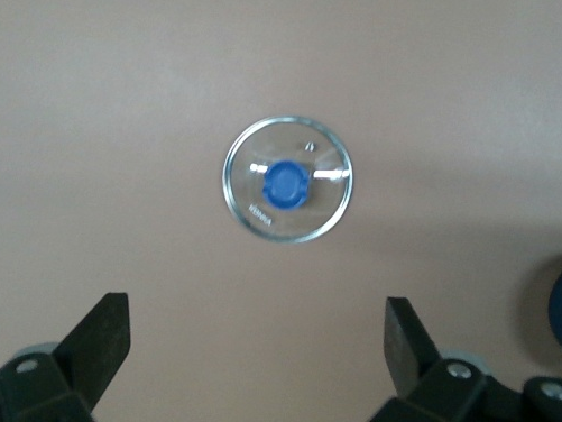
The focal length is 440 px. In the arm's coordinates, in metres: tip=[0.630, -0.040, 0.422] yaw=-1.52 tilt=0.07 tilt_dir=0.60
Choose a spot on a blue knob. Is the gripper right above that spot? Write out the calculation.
Blue knob: pixel (285, 191)
Going straight down, the gripper lands at: (289, 200)
Gap right in the picture: about -0.004 m
Gap up in the picture: about 0.012 m
Picture right, in the arm's axes = (cos(yaw), sin(yaw)) = (cos(-1.52), sin(-1.52)) = (0.051, -0.999)
Picture up, in the arm's axes = (-sin(yaw), cos(yaw)) = (0.999, 0.051)
Move = gap right * picture right + gap up * picture up = -0.004 * (0.051, -0.999) + 0.012 * (0.999, 0.051) = (0.012, 0.005) m
Goal = tip + move = (0.630, -0.040) + (0.012, 0.005) = (0.642, -0.035) m
Length of the move = sqrt(0.012^2 + 0.005^2) = 0.013 m
Lined up (within 0.02 m)? 0.013 < 0.02, so yes
